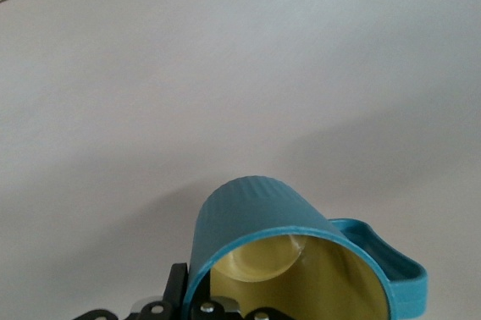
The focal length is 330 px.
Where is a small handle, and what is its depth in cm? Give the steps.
Location: (392, 265)
Opposite edges: (361, 221), (423, 312)
Size in pixels = √((423 − 361)² + (312 − 221)²) = 110 px
Real size ≈ 6.2 cm
Depth = focal length × real size ÷ size in pixels = 330 × 6.2 ÷ 110 = 18.6 cm
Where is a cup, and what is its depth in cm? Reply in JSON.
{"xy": [295, 283], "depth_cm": 19.8}
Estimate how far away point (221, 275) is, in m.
0.204
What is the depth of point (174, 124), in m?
0.312
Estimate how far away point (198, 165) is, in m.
0.322
